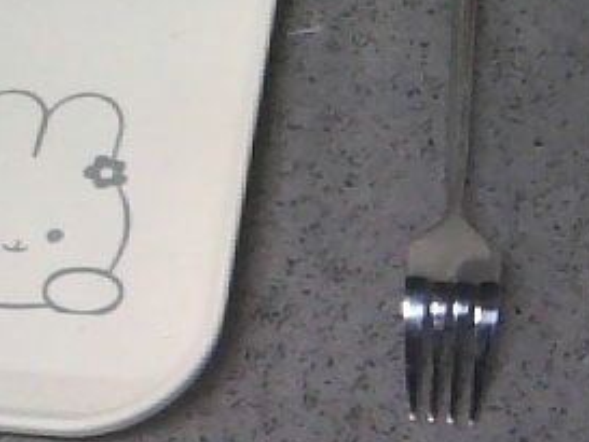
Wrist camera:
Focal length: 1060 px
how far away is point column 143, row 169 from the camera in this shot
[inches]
That's 11.7in.
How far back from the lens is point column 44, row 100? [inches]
I'd estimate 12.3in.
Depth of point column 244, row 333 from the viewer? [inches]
10.7in from the camera.
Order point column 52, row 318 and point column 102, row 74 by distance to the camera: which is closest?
Point column 52, row 318, it seems.
